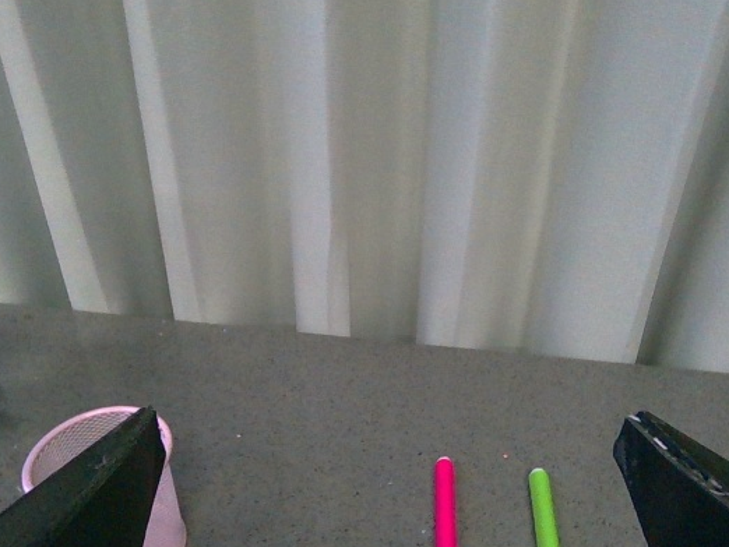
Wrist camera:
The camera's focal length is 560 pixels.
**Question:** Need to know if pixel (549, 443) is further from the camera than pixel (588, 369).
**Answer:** no

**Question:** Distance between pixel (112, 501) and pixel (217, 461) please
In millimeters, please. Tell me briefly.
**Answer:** Just about 426 mm.

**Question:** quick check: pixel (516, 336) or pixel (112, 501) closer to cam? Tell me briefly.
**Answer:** I'd say pixel (112, 501).

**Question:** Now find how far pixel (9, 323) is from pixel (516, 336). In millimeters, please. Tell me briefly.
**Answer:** Roughly 631 mm.

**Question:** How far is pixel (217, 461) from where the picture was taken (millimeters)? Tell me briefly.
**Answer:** It's roughly 473 mm from the lens.

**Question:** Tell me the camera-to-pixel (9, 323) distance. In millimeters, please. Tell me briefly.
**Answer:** 670 mm or so.

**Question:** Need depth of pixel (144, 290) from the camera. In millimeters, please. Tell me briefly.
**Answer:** 717 mm or so.

